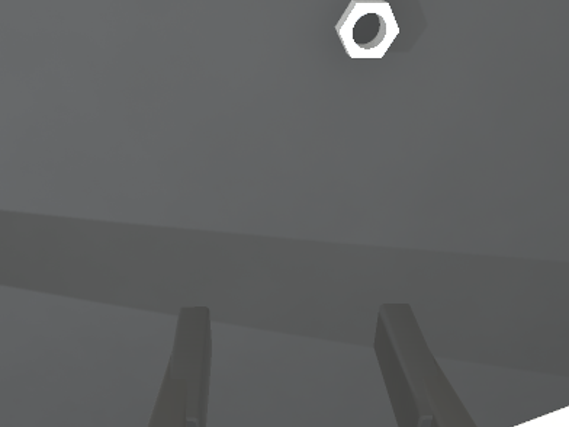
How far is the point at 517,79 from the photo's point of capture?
293 millimetres

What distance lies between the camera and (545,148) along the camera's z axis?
1.030 ft

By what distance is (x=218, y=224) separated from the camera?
319 millimetres

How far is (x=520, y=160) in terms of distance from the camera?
1.037ft

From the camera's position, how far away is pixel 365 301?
35.7cm

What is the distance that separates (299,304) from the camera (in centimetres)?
35.4

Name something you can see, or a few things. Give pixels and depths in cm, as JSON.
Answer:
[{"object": "nut", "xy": [381, 37], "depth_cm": 26.7}]

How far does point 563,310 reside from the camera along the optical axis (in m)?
0.374

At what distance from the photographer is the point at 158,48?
0.267 m
